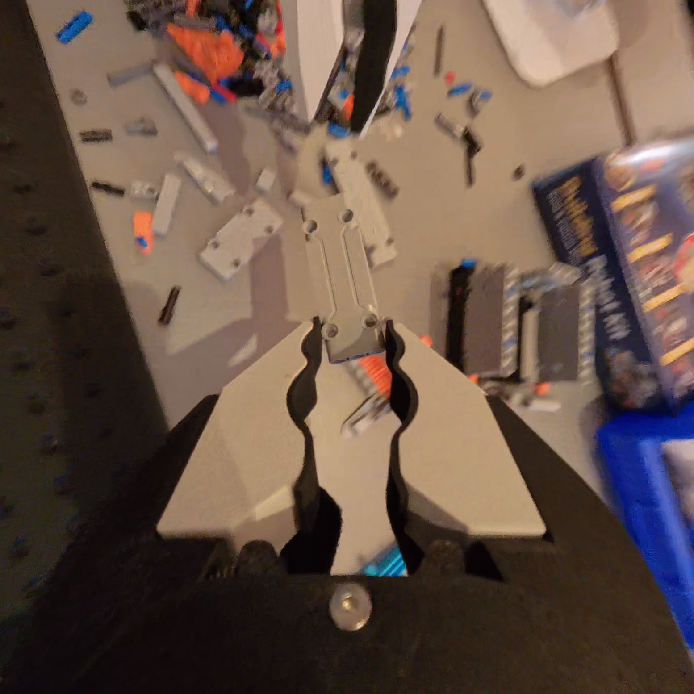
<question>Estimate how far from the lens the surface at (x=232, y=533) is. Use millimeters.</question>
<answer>The depth is 62 mm.</answer>
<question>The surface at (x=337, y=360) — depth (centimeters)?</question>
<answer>The depth is 14.0 cm.</answer>
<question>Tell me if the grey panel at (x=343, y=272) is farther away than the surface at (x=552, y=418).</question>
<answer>Nope.</answer>
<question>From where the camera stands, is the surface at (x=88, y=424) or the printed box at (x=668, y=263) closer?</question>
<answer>The surface at (x=88, y=424) sits closer.</answer>
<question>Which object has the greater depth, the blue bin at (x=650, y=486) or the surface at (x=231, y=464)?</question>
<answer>The blue bin at (x=650, y=486) is the more distant one.</answer>
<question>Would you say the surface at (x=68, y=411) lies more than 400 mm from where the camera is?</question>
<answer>Nope.</answer>
